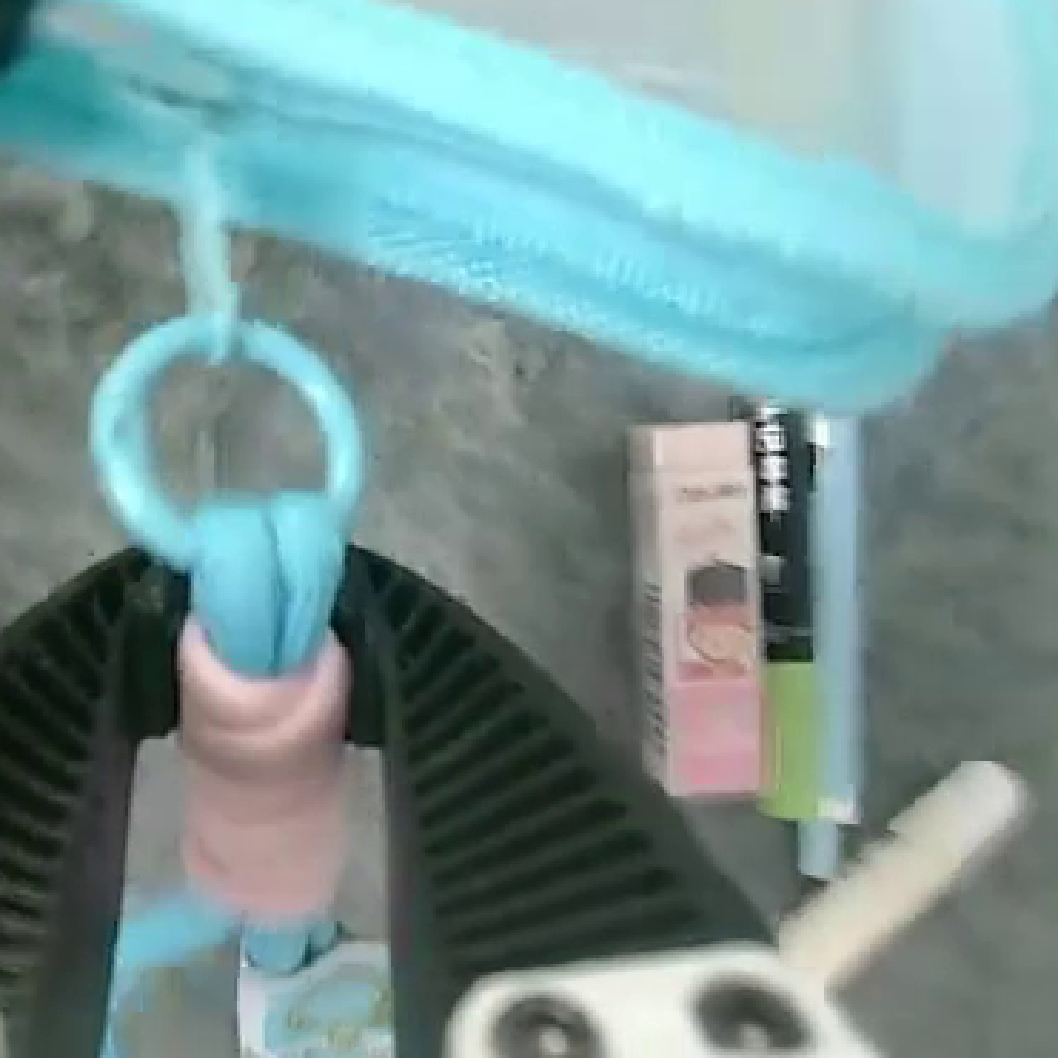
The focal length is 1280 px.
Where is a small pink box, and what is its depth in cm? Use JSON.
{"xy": [694, 471], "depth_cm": 20.3}
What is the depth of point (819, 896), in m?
0.22
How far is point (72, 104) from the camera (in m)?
0.13
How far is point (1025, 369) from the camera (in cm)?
22.1
